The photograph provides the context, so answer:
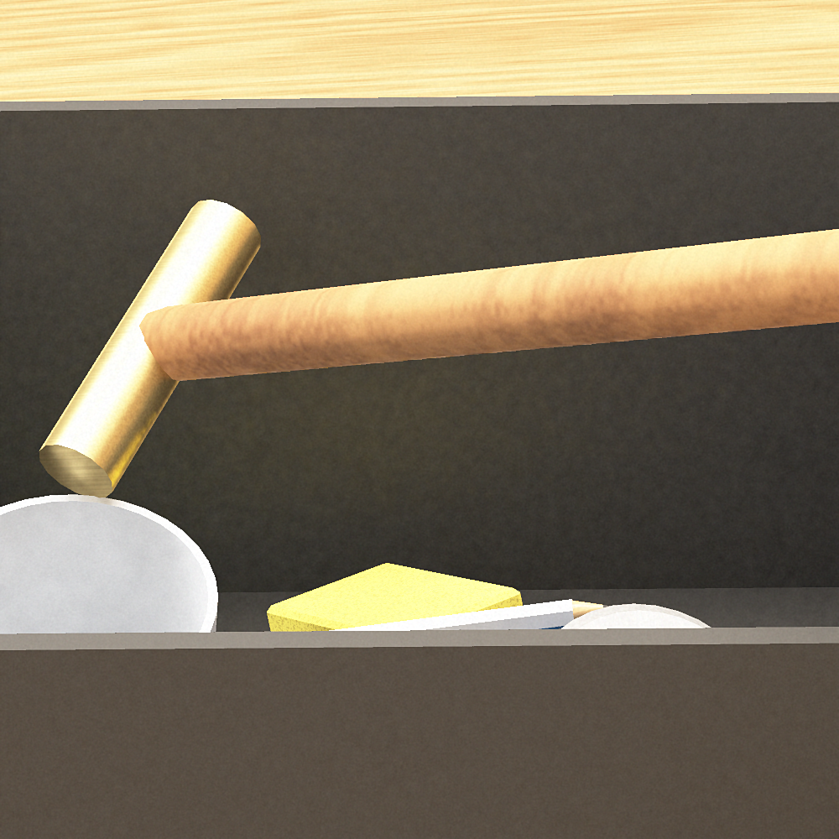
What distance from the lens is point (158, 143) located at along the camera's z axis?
0.985 m

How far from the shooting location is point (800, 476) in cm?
106.8

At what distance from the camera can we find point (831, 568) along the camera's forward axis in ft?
3.589

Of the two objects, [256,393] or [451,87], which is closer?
[256,393]

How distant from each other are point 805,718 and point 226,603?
1.279 feet

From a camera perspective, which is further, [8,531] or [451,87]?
[451,87]

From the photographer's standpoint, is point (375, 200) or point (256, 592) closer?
point (375, 200)

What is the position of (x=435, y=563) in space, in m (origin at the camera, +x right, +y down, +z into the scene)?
(0.006, 0.056, 1.093)

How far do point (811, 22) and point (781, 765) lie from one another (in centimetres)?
80.7

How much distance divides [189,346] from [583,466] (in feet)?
0.718

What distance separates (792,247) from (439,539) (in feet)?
1.183

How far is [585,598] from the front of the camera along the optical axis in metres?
1.096

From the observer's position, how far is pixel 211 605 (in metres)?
0.876

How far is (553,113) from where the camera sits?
977mm

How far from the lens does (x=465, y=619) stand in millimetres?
904

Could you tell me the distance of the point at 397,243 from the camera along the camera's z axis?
1008mm

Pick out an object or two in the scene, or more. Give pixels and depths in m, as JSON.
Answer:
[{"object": "hammer", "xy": [408, 320], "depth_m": 0.837}]

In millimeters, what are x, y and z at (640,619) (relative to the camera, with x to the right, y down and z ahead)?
(71, 64, 891)
